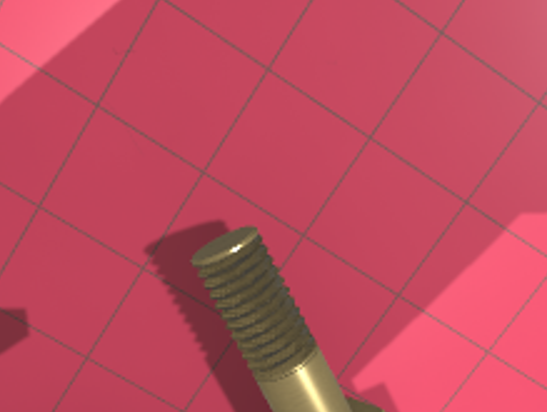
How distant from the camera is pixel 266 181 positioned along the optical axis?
0.229 m

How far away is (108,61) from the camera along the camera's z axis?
0.222m

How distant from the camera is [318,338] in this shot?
0.239m

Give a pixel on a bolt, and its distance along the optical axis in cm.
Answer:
(298, 383), 21.5 cm

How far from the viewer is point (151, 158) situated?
22.8 cm

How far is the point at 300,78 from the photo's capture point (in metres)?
0.222

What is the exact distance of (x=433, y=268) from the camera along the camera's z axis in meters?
0.234

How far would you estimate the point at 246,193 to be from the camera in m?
0.229
